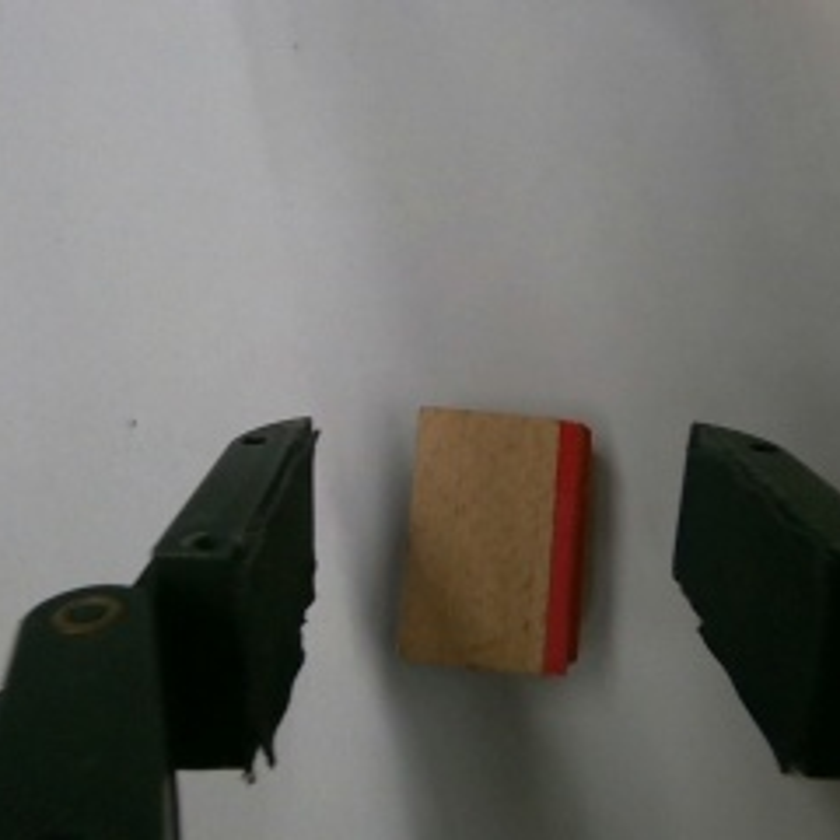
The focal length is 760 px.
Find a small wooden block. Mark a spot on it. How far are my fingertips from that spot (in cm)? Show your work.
Where the fingertips would meet: at (482, 464), depth ≈ 11.2 cm
Small wooden block: at (498, 512), depth ≈ 10.7 cm
Forward = object depth - fingertip depth = 10.7 - 11.2 = -0.5 cm
Right of the fingertips ≈ 0.2 cm
Down from the fingertips ≈ 0.7 cm
Distance = √(forward² + right² + down²) = √((-0.5)² + 0.2² + 0.7²) = 0.9 cm
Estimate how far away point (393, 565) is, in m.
0.121
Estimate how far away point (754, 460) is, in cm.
8.3
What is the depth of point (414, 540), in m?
0.108
